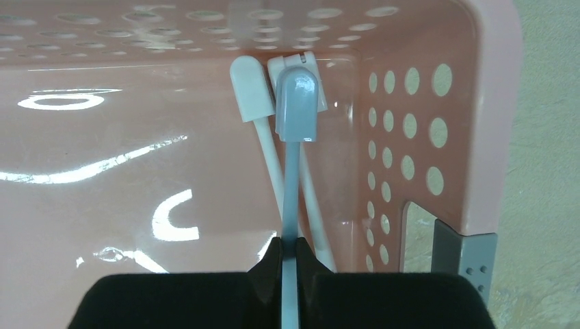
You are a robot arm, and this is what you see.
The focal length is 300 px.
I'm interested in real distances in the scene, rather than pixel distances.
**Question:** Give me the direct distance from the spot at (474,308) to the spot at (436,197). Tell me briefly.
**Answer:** 2.7 in

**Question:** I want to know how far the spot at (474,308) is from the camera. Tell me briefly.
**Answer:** About 1.2 in from the camera.

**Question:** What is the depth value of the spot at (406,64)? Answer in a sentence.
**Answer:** That's 4.1 in.

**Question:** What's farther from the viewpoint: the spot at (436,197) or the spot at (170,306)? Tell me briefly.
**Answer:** The spot at (436,197), by depth.

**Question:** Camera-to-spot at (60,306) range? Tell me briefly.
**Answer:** Maybe 6.5 in.

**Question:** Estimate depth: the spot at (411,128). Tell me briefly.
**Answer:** Maybe 4.2 in.

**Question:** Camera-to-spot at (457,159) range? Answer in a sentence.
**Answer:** The camera is 3.3 in from the spot at (457,159).

